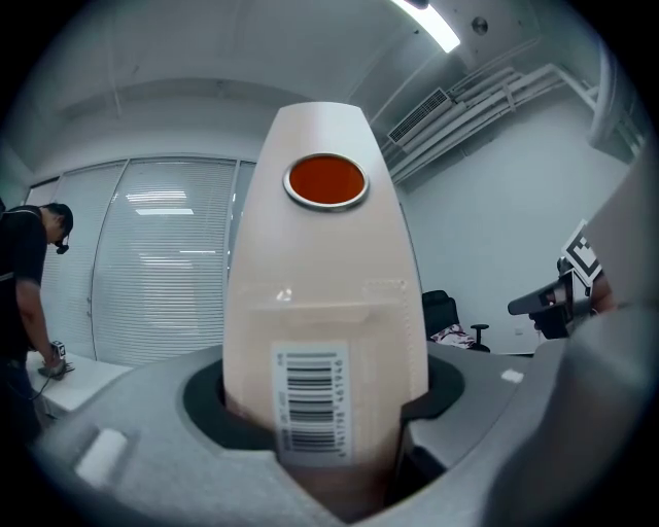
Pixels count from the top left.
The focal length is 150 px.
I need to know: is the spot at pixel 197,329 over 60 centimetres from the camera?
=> Yes.
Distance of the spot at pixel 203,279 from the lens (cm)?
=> 83.3 centimetres.
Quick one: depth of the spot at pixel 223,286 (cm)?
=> 88.7 centimetres.
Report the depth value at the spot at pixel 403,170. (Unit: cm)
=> 203.1 centimetres.
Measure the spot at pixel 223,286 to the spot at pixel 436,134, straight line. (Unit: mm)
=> 2747 millimetres.
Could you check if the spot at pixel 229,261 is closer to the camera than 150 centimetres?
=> Yes.
